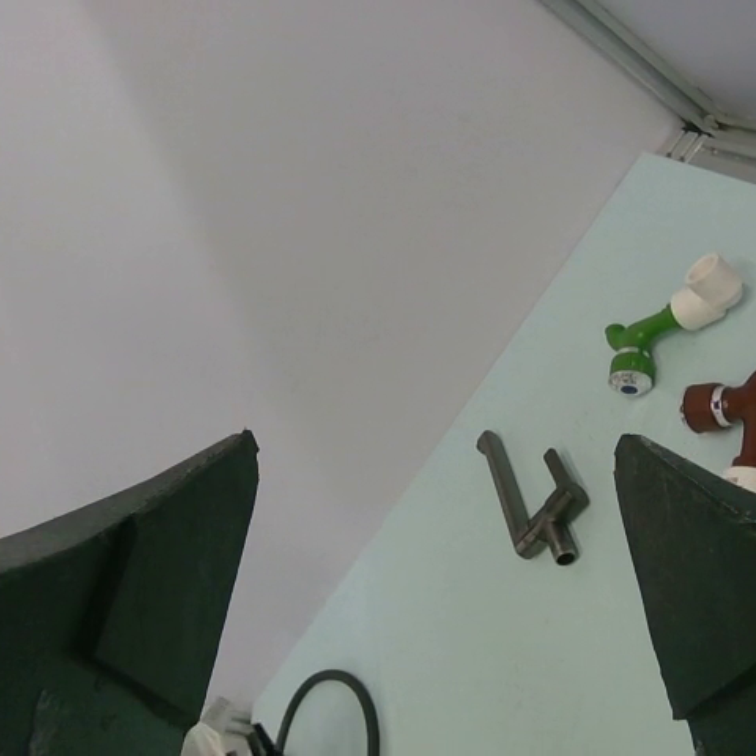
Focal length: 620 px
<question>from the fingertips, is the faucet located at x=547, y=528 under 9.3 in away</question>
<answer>nope</answer>
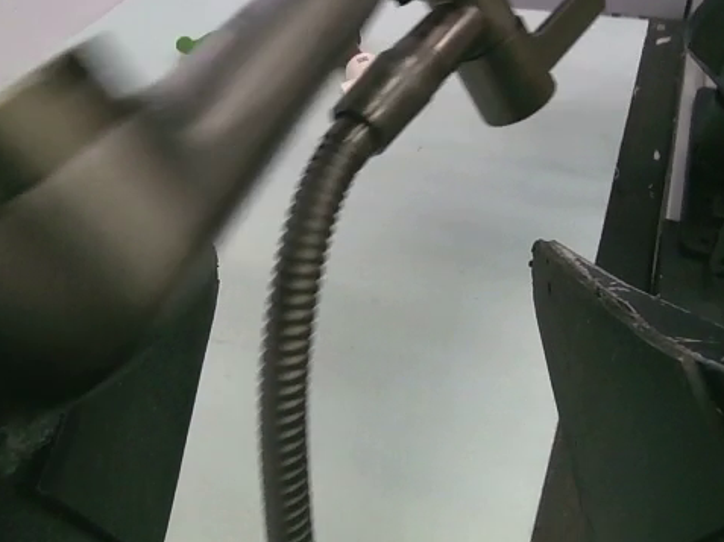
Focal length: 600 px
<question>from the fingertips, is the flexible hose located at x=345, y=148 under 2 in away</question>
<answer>yep</answer>
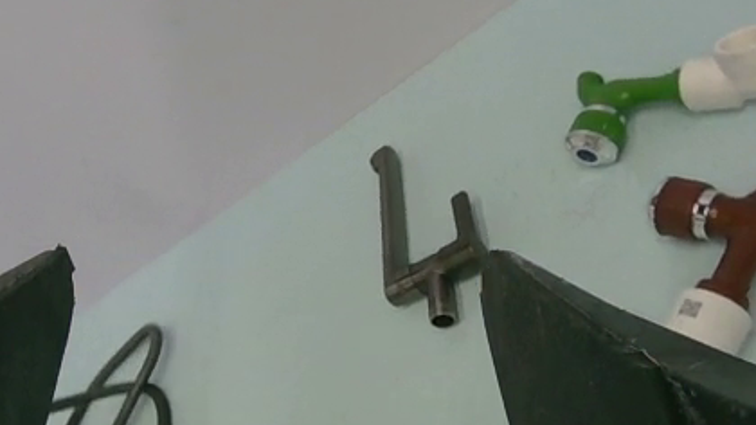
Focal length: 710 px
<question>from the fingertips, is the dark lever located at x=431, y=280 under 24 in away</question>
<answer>yep</answer>
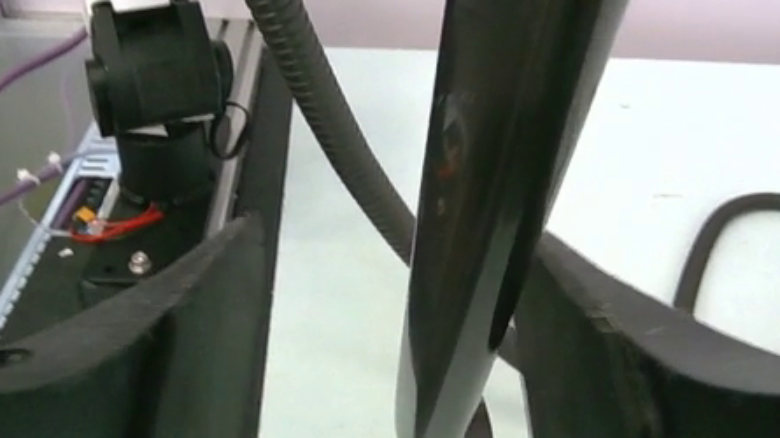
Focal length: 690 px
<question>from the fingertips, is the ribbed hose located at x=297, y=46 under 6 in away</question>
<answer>yep</answer>
